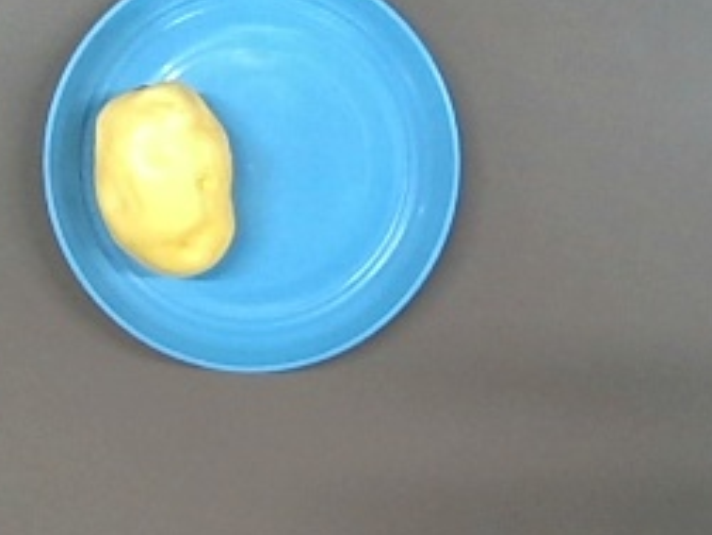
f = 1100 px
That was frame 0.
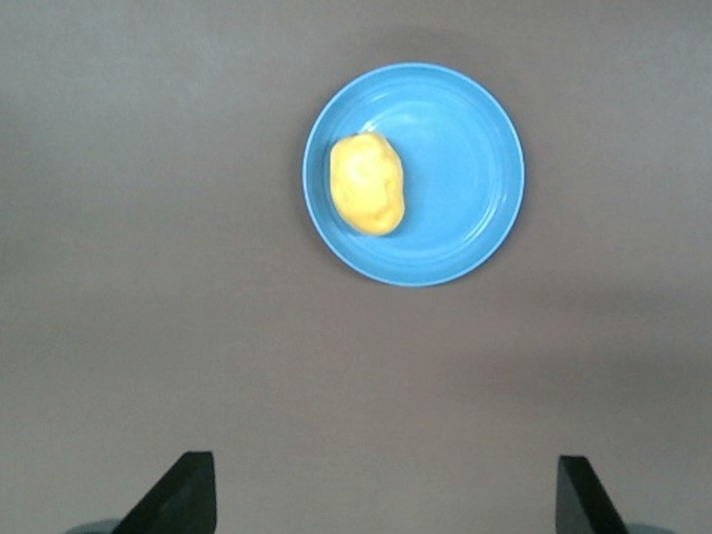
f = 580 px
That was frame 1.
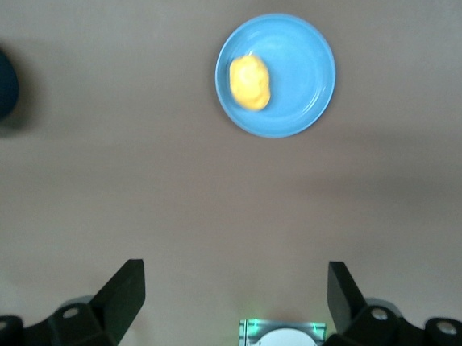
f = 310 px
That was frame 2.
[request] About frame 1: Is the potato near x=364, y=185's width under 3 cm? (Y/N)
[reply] N
